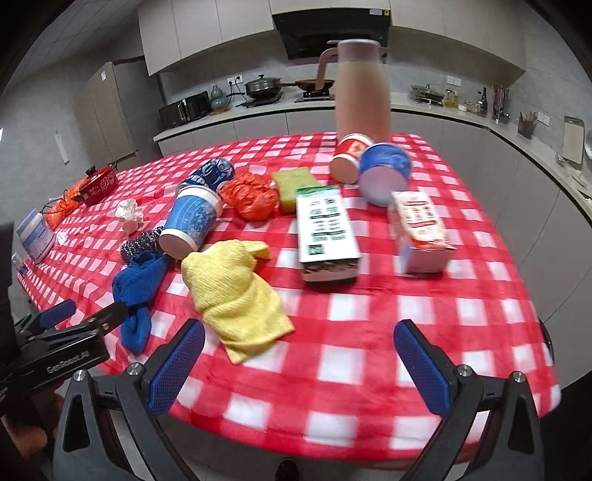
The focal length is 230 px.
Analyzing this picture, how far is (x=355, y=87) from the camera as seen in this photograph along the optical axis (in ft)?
1.181

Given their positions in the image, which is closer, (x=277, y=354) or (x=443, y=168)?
(x=277, y=354)

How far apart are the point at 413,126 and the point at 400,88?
24.23 inches

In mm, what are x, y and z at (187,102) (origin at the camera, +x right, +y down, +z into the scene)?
(-1035, -1432, 1587)

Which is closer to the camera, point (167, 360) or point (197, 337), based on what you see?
point (167, 360)

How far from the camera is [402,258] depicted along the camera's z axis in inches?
8.87

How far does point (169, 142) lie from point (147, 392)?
7.730 ft

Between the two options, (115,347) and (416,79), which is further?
(416,79)

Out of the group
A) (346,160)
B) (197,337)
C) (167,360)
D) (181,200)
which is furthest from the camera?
(346,160)

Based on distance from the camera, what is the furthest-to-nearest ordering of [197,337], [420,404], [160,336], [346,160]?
[346,160]
[160,336]
[420,404]
[197,337]

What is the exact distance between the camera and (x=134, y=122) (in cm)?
148.8

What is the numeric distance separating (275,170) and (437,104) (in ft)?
6.437

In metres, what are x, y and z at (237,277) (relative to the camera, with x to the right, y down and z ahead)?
(-0.053, 0.020, 0.196)

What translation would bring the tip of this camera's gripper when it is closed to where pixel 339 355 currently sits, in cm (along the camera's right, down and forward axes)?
(3.2, 4.5, 4.0)

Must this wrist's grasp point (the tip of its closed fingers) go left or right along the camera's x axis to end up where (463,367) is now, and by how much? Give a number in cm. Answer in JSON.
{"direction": "right", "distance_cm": 6.6}

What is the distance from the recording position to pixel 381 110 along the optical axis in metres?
0.387

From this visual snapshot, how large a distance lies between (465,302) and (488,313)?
3.2cm

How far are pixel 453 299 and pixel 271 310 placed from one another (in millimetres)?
178

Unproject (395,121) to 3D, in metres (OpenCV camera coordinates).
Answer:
(0.726, -0.986, 1.359)

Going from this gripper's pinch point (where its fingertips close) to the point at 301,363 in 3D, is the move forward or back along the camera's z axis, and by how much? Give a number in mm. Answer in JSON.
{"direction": "forward", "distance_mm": 39}

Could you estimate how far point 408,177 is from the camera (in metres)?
0.261

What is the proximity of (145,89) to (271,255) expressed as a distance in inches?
103.25

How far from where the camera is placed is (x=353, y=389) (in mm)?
147

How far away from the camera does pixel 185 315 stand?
214mm

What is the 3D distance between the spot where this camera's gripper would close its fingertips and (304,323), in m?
0.070

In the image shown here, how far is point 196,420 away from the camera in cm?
13.5

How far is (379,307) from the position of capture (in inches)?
7.64
